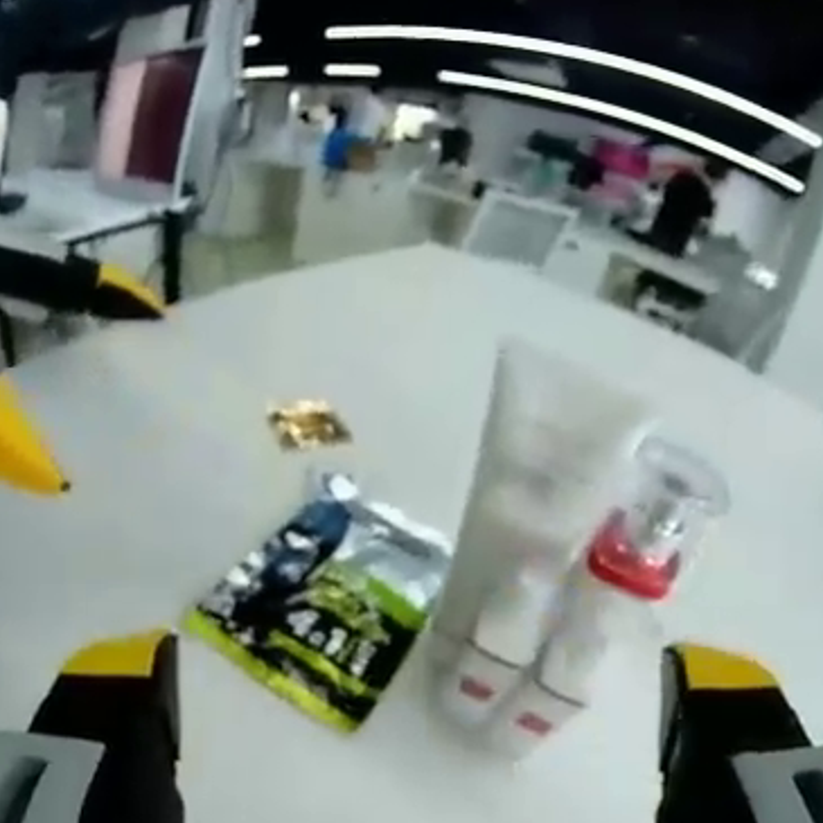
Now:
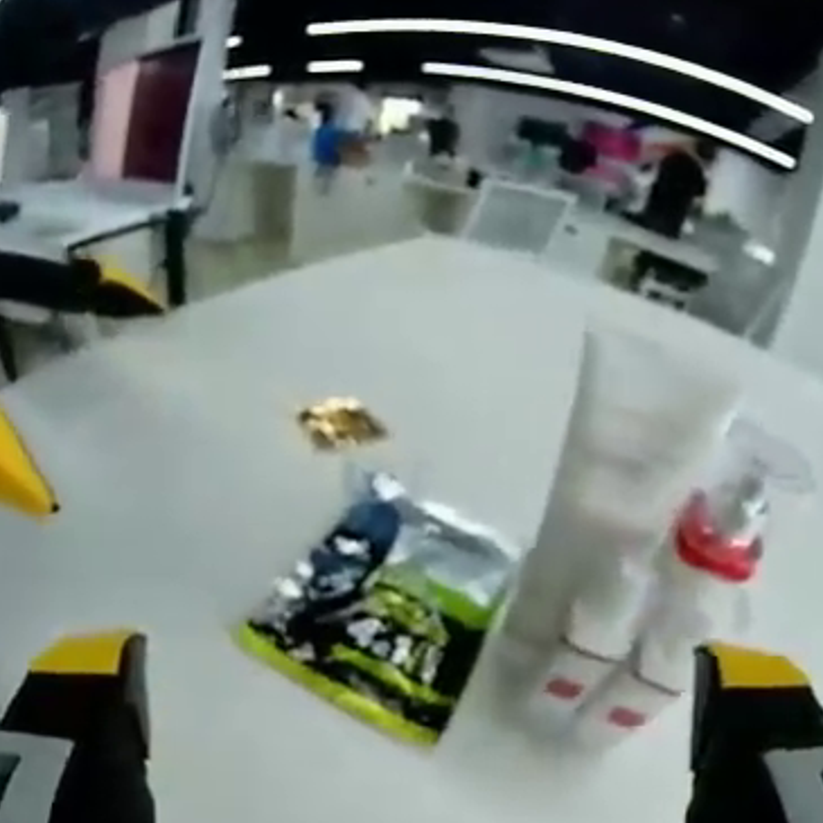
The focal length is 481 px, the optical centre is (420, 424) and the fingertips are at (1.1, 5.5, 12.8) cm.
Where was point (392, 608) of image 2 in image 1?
[331, 601]
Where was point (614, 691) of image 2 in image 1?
[522, 696]
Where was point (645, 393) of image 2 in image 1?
[553, 409]
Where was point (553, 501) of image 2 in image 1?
[470, 509]
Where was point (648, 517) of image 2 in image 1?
[557, 530]
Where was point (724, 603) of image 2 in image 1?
[629, 619]
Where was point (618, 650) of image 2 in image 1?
[523, 657]
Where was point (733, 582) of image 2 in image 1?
[642, 600]
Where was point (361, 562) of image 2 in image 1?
[309, 557]
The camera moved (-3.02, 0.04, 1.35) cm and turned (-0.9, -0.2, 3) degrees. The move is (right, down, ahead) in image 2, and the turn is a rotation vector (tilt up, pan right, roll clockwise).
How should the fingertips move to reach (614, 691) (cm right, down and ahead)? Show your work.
In image 1: (522, 696)
Lens distortion: too large to triangulate
Depth ~ 16.1 cm
Right of the camera ~ 7.8 cm
Down from the camera ~ 10.8 cm
From the fingertips = (right, down, depth) - fingertips = (7.8, 10.8, 16.1) - (1.1, 5.5, 12.8) = (6.7, 5.3, 3.3) cm
Between the fingers? no
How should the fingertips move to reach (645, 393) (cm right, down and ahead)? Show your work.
In image 1: (553, 409)
Lens distortion: too large to triangulate
Depth ~ 15.1 cm
Right of the camera ~ 7.7 cm
Down from the camera ~ -1.1 cm
From the fingertips = (right, down, depth) - fingertips = (7.7, -1.1, 15.1) - (1.1, 5.5, 12.8) = (6.6, -6.6, 2.3) cm
Between the fingers? no
